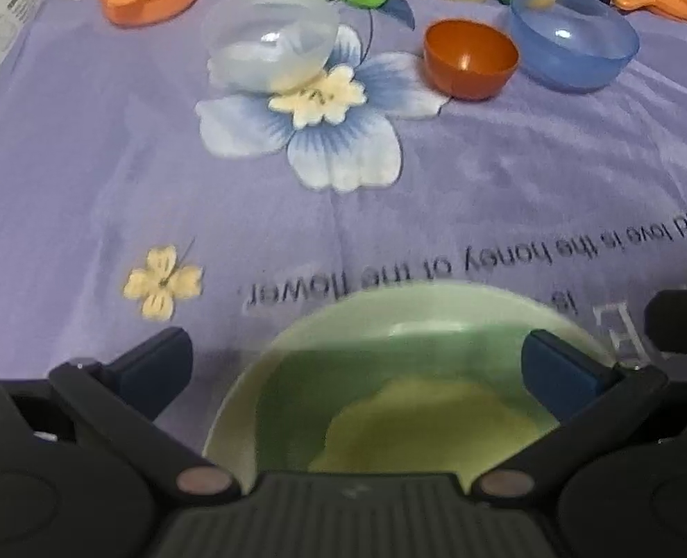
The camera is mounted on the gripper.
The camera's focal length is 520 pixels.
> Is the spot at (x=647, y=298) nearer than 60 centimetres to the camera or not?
yes
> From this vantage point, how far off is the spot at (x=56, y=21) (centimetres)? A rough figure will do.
36 centimetres
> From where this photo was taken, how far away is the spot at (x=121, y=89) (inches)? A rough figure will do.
13 inches
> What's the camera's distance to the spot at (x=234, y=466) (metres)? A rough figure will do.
0.19 metres
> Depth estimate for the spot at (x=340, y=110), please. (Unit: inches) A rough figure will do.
12 inches
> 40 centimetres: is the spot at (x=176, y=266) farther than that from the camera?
no
